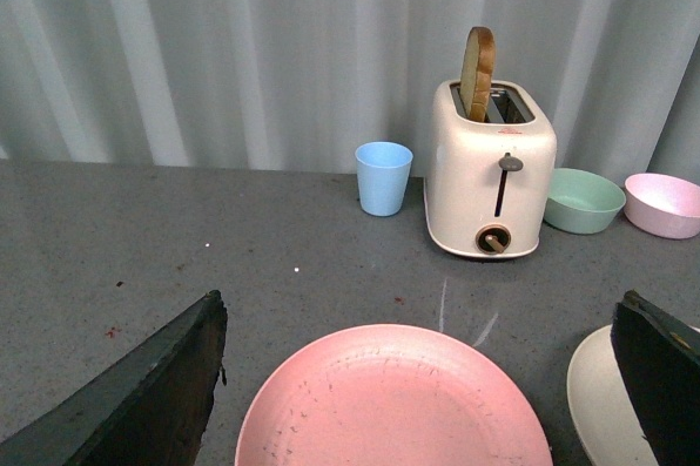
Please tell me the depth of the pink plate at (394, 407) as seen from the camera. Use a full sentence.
From the viewpoint of this photo, the pink plate at (394, 407) is 401 mm away.
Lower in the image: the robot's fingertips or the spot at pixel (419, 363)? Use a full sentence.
In the image, the spot at pixel (419, 363) appears lower than the robot's fingertips.
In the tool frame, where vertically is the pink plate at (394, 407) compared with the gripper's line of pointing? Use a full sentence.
The vertical component of the pink plate at (394, 407)'s offset from the gripper axis, in the wrist image, is 278 mm down.
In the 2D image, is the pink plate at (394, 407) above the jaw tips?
No.
